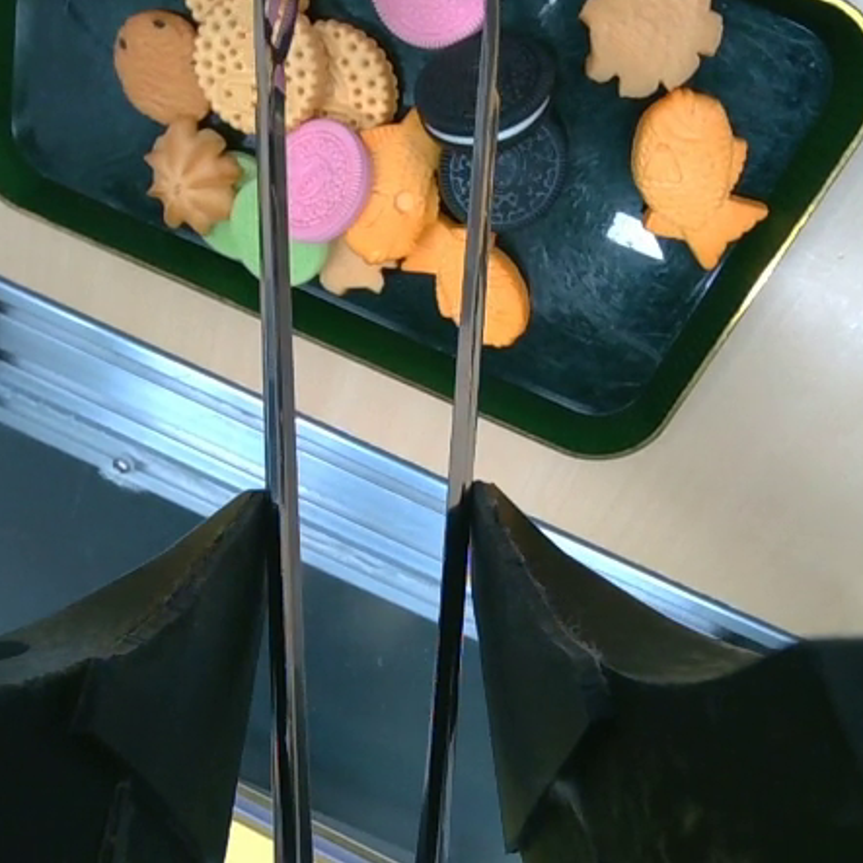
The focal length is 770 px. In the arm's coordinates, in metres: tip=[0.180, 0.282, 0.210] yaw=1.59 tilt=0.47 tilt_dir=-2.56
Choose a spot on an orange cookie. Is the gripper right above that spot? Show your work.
Orange cookie: pixel (152, 53)
Going straight down, the gripper lands at: (497, 256)
Gap right in the image ≈ -0.135 m
Gap up in the image ≈ 0.072 m
Image right, in the arm's axes = (cos(yaw), sin(yaw)) = (cos(1.59), sin(1.59)) = (-0.019, 1.000)
Image up, in the arm's axes = (-sin(yaw), cos(yaw)) = (-1.000, -0.019)
Move = gap right × image right + gap up × image up = -0.135 × (-0.019, 1.000) + 0.072 × (-1.000, -0.019) = (-0.069, -0.136) m
Goal = tip + move = (0.180, 0.282) + (-0.069, -0.136) = (0.111, 0.146) m
Distance to move = √((-0.069)² + (-0.136)²) = 0.153 m
Lined up (within 0.02 m)? 0.153 ≥ 0.02, so no
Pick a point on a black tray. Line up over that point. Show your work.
Black tray: pixel (630, 320)
Going straight down, the gripper lands at: (497, 256)
Gap right in the image ≈ 0.052 m
Gap up in the image ≈ -0.027 m
Image right, in the arm's axes = (cos(yaw), sin(yaw)) = (cos(1.59), sin(1.59)) = (-0.019, 1.000)
Image up, in the arm's axes = (-sin(yaw), cos(yaw)) = (-1.000, -0.019)
Move = gap right × image right + gap up × image up = 0.052 × (-0.019, 1.000) + (-0.027) × (-1.000, -0.019) = (0.026, 0.053) m
Goal = tip + move = (0.180, 0.282) + (0.026, 0.053) = (0.206, 0.335) m
Distance to move = √(0.026² + 0.053²) = 0.059 m
Lined up before the move (within 0.02 m)? 0.059 ≥ 0.02, so no
